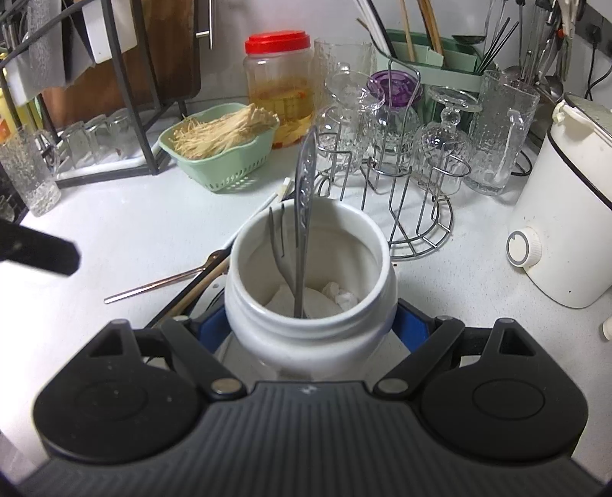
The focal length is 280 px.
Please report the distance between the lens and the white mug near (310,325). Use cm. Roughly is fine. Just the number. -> 8
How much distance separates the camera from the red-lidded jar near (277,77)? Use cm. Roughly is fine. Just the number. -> 33
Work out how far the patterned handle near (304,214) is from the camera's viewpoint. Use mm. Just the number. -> 119
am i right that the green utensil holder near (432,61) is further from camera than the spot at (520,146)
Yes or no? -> Yes.
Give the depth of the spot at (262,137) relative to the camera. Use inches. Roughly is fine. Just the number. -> 12
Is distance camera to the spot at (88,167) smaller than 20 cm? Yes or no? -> No.
